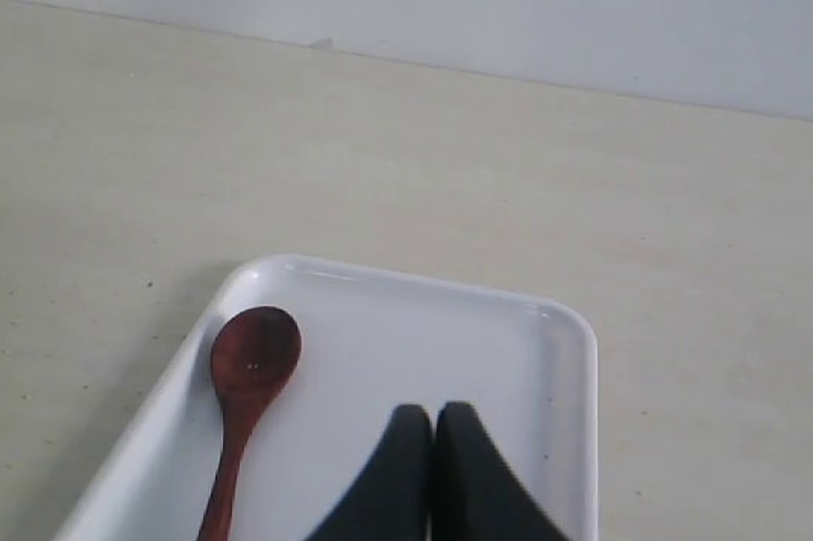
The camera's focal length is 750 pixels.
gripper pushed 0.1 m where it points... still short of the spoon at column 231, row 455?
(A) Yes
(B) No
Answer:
A
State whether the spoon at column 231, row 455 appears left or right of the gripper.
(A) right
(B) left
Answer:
B
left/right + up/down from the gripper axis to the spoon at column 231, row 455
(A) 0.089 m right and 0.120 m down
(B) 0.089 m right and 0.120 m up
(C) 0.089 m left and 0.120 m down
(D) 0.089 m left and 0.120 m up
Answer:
C
